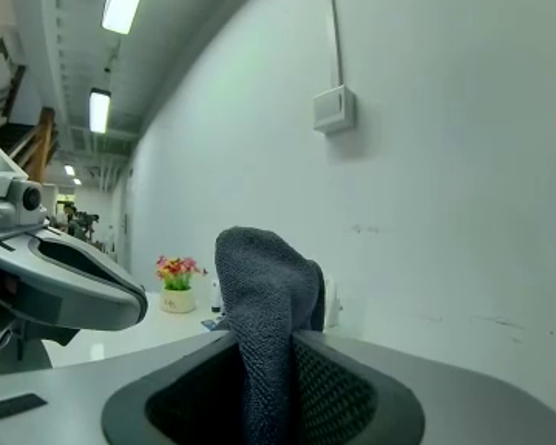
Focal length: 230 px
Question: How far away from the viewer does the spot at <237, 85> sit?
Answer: I'd say 90.8 centimetres.

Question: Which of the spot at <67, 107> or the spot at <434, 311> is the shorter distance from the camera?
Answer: The spot at <434, 311>, I think.

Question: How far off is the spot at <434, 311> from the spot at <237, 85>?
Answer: About 103.0 centimetres.

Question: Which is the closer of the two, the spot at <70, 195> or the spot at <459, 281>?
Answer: The closer one is the spot at <459, 281>.

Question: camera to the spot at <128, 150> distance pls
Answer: Close to 382.4 centimetres.

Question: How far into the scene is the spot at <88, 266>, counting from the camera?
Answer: Its depth is about 14.8 centimetres.

